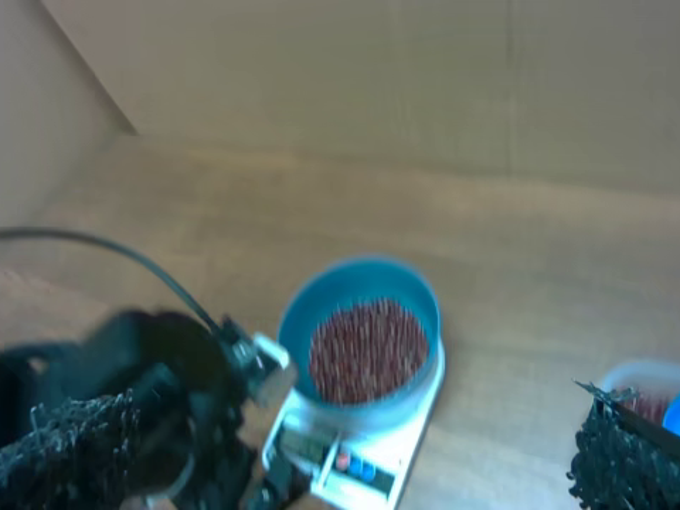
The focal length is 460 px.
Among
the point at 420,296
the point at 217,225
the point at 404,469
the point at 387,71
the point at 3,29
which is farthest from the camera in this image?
the point at 3,29

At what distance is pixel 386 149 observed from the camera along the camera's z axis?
0.733m

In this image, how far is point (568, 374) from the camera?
1.528 ft

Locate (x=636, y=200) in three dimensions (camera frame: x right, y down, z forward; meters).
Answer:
(0.381, -0.070, 0.566)

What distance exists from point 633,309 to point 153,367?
48.5 cm

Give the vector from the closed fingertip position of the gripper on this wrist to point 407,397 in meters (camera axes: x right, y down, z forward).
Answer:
(0.058, 0.096, 0.325)

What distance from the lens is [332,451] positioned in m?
0.473

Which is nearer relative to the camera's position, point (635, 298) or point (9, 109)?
point (635, 298)

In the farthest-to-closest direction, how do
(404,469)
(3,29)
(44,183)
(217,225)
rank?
(44,183) > (3,29) > (217,225) > (404,469)

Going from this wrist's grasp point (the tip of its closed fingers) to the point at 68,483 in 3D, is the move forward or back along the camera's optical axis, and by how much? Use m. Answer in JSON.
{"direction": "back", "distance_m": 0.018}

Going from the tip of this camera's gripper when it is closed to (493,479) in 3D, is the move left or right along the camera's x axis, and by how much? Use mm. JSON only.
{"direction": "right", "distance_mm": 142}

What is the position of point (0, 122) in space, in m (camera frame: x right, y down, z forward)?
(-0.629, -0.246, 0.877)

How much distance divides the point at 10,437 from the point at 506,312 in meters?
0.463

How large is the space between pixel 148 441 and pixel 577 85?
540 millimetres

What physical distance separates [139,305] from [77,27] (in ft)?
1.749

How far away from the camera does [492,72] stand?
54.5 centimetres

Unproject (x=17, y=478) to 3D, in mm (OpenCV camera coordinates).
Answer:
(-44, 31, 65)

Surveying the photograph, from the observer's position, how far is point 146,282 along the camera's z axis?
29.24 inches

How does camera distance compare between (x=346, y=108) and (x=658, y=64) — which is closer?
(x=658, y=64)

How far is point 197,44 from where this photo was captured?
74.0 centimetres

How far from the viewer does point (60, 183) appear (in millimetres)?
990

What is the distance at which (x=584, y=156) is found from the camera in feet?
1.887

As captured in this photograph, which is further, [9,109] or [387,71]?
[9,109]

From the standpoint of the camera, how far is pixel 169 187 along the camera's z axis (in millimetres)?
886

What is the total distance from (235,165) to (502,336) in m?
0.581

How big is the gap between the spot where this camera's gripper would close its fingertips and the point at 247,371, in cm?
26.1
